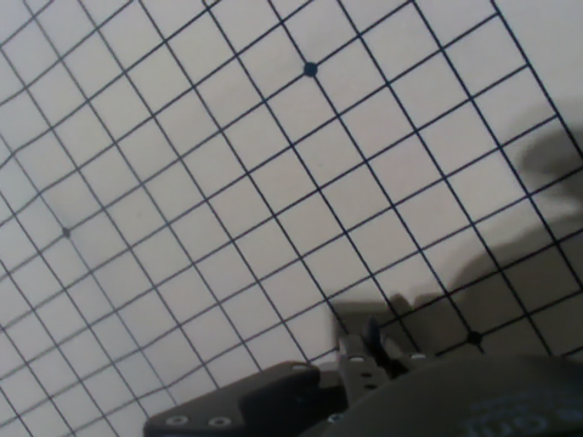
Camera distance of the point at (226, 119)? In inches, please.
10
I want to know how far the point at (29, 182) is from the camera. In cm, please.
27
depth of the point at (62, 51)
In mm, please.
252
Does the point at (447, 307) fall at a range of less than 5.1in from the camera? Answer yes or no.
no
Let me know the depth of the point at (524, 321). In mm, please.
236
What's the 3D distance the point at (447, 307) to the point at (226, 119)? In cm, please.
13
